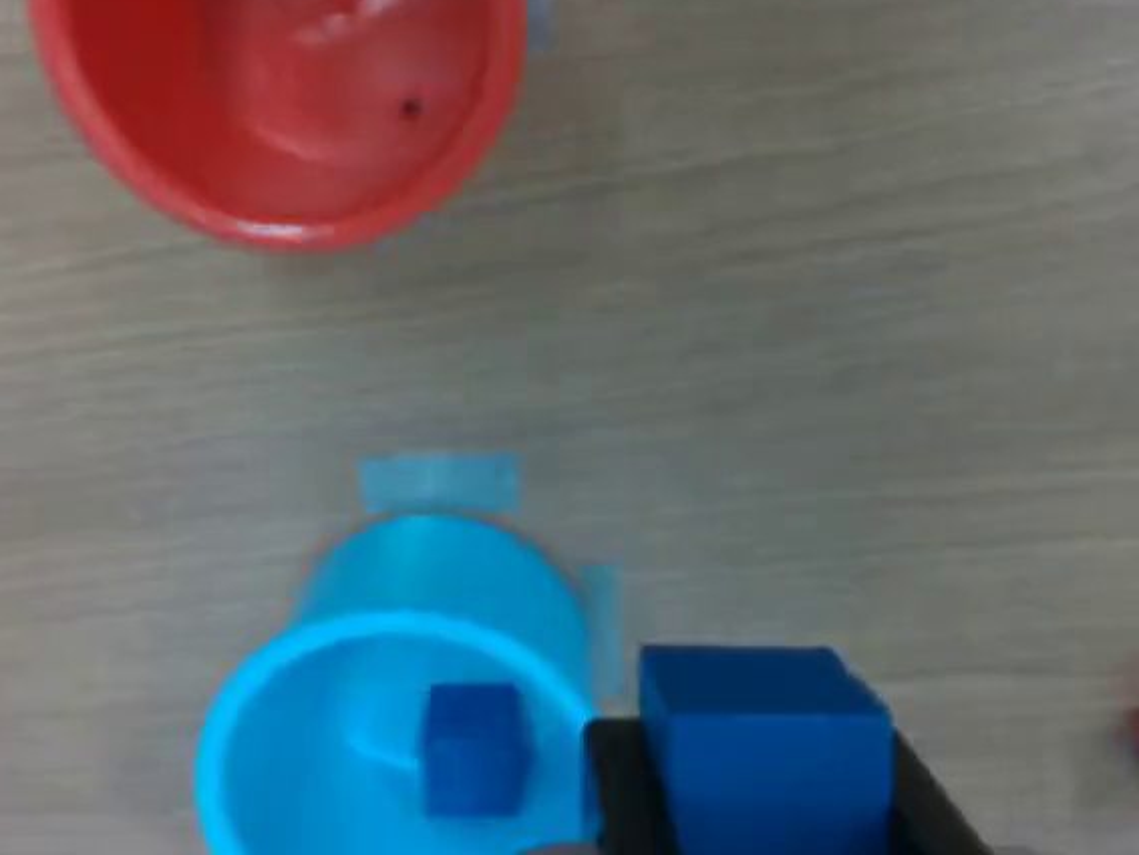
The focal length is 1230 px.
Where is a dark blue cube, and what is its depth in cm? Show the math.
Position in the image: (475, 739)
Opposite edges: (421, 751), (530, 751)
Span in the image = 530 − 421 = 109 px
Physical span ≈ 3.0 cm
Depth = focal length × physical span ÷ span in the image = 1230 × 3.0 ÷ 109 = 33.9 cm
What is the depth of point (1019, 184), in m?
0.305
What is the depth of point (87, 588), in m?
0.360
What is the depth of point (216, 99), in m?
0.299
